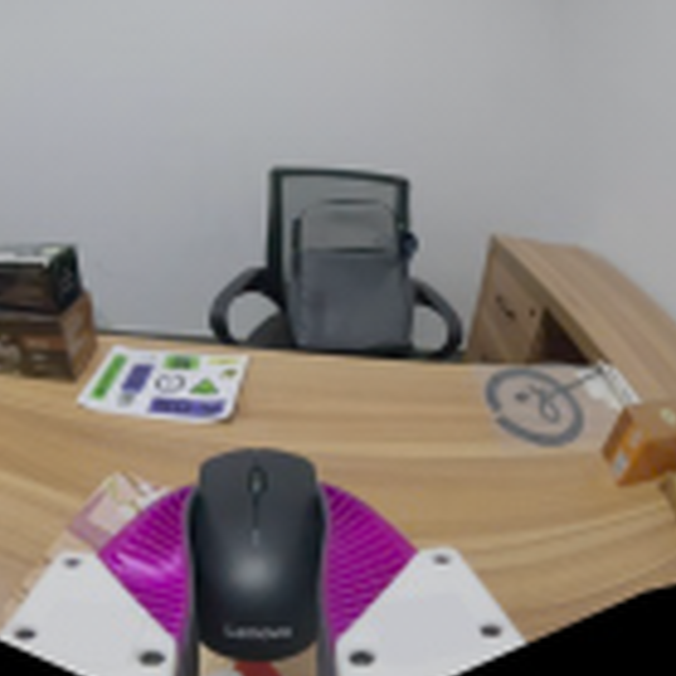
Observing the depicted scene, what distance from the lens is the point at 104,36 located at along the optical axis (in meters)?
1.176

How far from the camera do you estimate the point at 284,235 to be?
120.1 cm

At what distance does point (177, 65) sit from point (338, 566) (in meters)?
1.715

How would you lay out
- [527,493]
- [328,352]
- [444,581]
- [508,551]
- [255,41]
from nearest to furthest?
[444,581], [508,551], [527,493], [328,352], [255,41]

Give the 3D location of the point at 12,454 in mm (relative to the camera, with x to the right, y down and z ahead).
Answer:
(-356, 136, 358)

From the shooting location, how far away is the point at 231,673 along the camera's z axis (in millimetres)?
228

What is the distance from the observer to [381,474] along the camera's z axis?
42.9 centimetres

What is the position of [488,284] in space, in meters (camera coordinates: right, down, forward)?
(0.497, -0.169, 1.322)

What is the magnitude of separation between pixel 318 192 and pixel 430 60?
748 mm

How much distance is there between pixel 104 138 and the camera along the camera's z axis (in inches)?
55.19

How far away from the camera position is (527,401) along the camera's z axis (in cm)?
55.5

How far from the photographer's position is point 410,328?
111.8 cm

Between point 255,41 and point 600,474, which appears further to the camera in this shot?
point 255,41

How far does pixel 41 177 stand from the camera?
1.445m

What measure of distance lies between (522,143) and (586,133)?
29.1cm

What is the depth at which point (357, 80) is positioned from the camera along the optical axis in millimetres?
1361

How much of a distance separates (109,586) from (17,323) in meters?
0.507

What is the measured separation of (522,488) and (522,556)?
91 millimetres

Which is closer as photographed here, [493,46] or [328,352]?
[328,352]

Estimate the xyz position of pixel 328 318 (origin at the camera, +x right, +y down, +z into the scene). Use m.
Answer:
(-0.023, -0.050, 1.085)

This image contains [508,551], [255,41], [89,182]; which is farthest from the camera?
[89,182]

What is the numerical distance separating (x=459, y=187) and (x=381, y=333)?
0.843 meters
